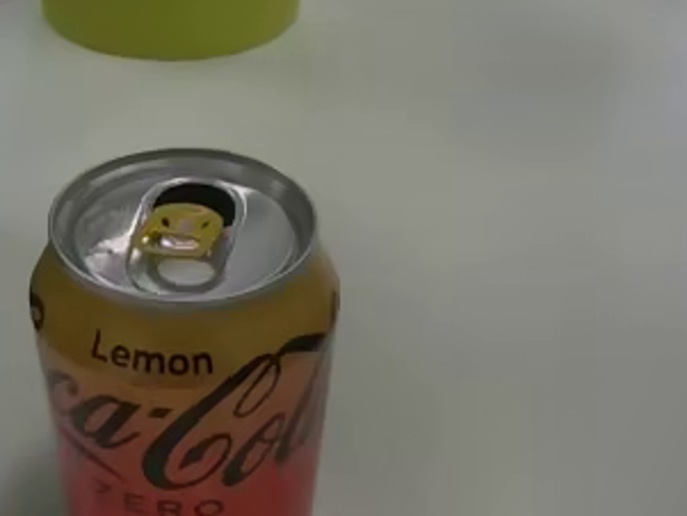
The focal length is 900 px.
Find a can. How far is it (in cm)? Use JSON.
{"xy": [186, 402], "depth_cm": 17.6}
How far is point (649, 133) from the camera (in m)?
0.47
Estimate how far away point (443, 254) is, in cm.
38.8
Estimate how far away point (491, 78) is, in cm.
50.8
